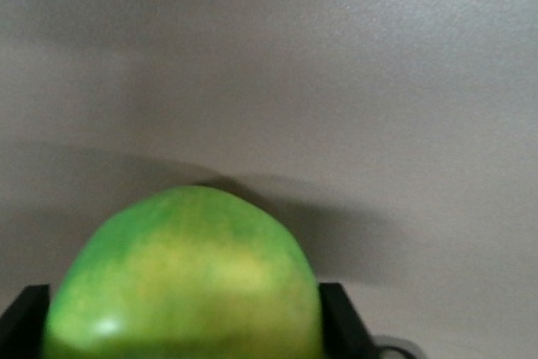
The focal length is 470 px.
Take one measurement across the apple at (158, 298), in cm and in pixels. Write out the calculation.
Physical size: about 7.0 cm
Opposite edges: (53, 298), (318, 298)
Size in the image = 318 - 53 = 265 px
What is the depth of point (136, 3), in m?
0.15
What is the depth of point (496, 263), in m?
0.16
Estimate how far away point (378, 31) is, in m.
0.14
